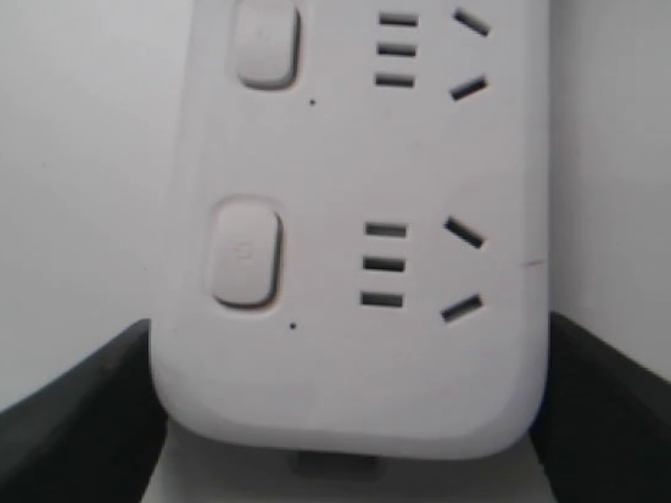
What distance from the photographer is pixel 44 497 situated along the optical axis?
0.209ft

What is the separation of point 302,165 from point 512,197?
0.037m

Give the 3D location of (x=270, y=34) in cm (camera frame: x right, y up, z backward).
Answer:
(-1.2, 4.0, -10.9)

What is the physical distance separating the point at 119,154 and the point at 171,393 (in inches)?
2.81

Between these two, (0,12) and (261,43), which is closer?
(261,43)

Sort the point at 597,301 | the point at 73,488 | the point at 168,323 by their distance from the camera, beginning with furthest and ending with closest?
the point at 597,301 → the point at 168,323 → the point at 73,488

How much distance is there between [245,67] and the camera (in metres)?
0.107

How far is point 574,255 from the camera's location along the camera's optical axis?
0.143m

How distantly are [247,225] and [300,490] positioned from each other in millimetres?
62

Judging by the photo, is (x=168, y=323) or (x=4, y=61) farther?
(x=4, y=61)

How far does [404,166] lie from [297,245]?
0.92 inches

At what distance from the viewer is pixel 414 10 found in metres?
0.110

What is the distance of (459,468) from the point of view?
13.1 centimetres

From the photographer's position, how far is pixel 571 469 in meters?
0.089

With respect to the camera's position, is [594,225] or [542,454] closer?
[542,454]

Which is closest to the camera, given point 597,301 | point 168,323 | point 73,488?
point 73,488

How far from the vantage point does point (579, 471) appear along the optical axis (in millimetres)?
87

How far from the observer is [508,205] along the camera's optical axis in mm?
103

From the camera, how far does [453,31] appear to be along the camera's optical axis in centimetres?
11.0

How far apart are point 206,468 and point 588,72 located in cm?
13.1

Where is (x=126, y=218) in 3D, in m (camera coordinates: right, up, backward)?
(-0.050, 0.008, -0.143)

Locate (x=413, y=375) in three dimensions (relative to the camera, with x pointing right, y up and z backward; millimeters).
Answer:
(13, -20, -99)
